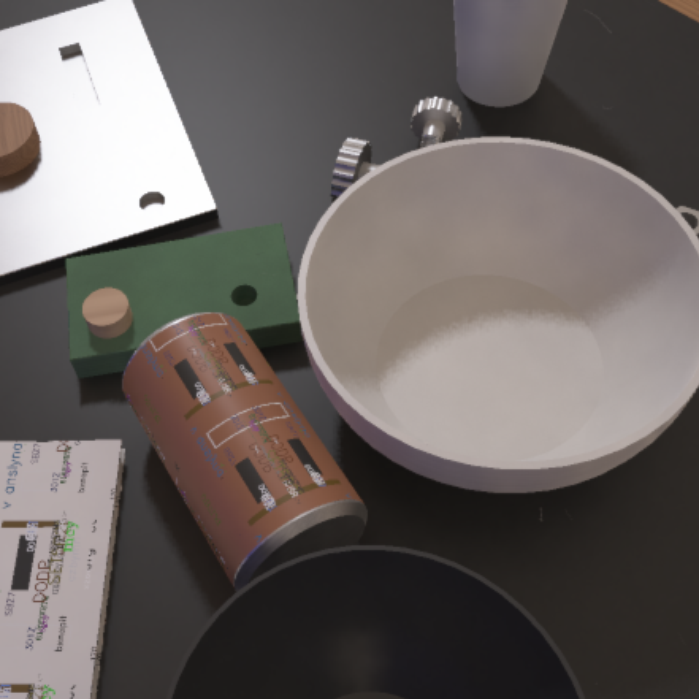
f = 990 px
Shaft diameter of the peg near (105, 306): 0.024 m
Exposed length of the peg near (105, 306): 0.012 m
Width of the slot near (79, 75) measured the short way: 0.014 m
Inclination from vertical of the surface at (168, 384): 61°
